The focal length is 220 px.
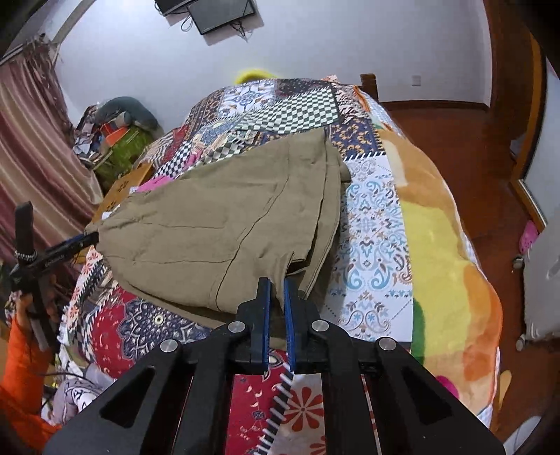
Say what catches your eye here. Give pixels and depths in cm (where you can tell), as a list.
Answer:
- orange sleeve (21, 368)
- pants (217, 217): 25.2 cm

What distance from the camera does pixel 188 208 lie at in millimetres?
272

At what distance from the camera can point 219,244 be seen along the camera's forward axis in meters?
0.21

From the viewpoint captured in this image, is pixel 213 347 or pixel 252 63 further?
pixel 252 63

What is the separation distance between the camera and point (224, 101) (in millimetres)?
675

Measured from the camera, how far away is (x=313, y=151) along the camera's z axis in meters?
0.31

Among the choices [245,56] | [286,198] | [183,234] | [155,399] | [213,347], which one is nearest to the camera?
[155,399]

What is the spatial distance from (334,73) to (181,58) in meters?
1.12

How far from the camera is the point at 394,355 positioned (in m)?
0.06

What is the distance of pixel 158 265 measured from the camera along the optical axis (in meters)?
0.21

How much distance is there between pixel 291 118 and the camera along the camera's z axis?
1.668 feet

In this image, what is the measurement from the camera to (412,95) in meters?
1.21

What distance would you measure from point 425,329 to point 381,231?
0.391 feet

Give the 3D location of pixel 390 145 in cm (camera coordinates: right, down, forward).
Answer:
(19.3, -14.3, 29.9)

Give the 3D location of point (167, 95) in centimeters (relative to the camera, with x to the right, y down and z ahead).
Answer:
(-84.4, -109.6, 132.3)

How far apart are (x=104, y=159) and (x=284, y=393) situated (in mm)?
1911

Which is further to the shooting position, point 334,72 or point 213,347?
point 334,72

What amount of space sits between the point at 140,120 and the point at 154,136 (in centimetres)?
25.0
